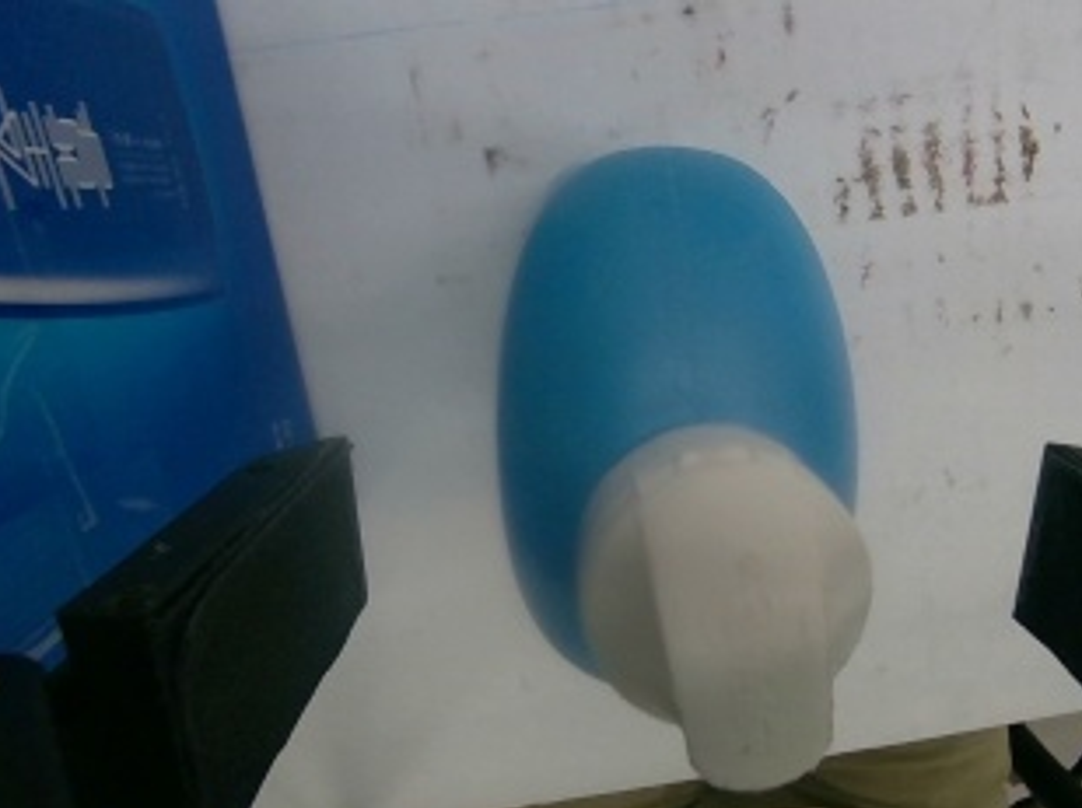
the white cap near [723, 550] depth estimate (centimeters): 7.9
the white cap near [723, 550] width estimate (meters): 0.034
